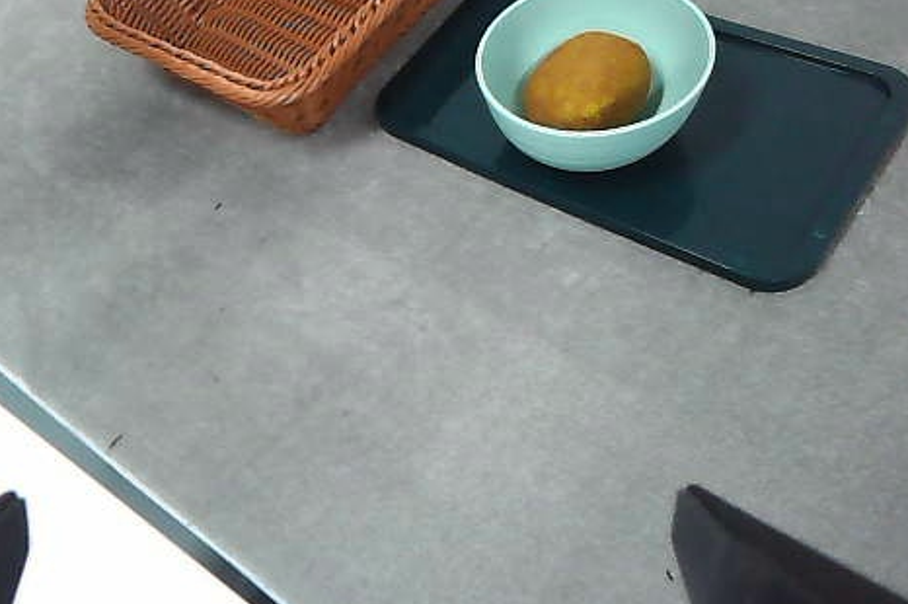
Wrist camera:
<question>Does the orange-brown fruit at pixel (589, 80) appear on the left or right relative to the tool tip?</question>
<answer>right</answer>
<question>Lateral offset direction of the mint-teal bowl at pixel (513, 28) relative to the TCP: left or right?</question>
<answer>right</answer>
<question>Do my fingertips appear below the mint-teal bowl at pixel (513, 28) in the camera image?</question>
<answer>yes</answer>
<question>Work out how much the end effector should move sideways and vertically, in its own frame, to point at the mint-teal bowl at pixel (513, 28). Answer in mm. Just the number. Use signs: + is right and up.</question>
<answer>[91, 38]</answer>
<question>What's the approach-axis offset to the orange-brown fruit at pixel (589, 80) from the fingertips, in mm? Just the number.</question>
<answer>364</answer>
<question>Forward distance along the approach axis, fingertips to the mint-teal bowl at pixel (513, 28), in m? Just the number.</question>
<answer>0.410</answer>
